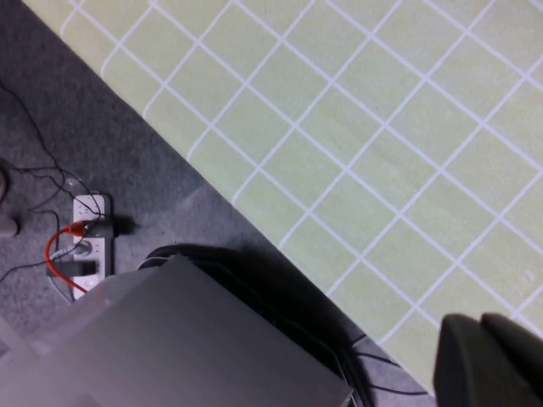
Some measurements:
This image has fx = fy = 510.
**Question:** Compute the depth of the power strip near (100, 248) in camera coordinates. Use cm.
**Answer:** 115.3

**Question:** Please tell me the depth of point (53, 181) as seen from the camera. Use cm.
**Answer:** 120.2

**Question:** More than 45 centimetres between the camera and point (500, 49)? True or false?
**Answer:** False

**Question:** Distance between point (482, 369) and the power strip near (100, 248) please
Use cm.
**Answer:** 114.1

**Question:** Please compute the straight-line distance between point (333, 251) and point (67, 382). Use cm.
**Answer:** 40.3

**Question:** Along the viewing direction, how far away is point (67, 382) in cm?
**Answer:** 60.2

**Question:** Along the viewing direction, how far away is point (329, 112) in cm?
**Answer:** 37.1

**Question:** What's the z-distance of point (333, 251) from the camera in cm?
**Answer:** 36.8

